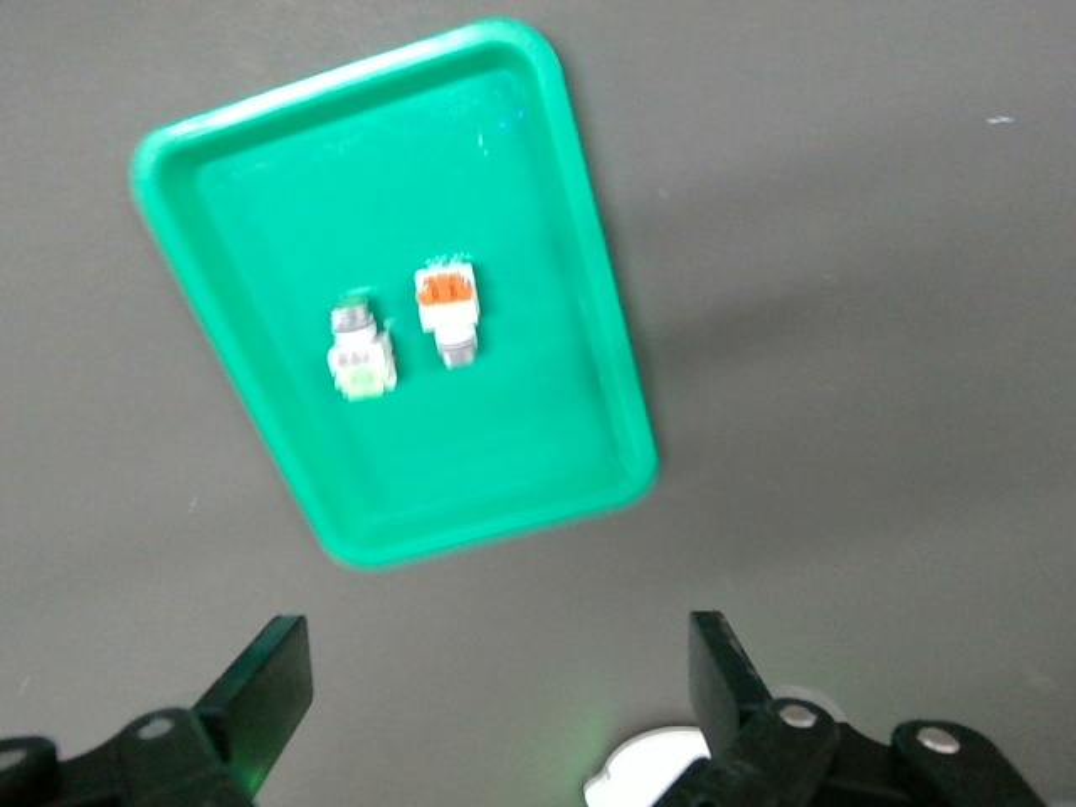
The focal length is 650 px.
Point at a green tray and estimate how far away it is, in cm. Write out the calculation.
Pixel: (300, 194)
Edge pixels: (328, 73), (481, 540)
Apparent size = √((481 - 328)² + (540 - 73)²) = 491 px
Actual size ≈ 32.9 cm
Distance from the camera = focal length · actual size / apparent size = 650 · 32.9 / 491 = 43.6 cm
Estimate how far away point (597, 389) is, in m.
0.48
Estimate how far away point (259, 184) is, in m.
0.41
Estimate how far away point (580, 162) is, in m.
0.38
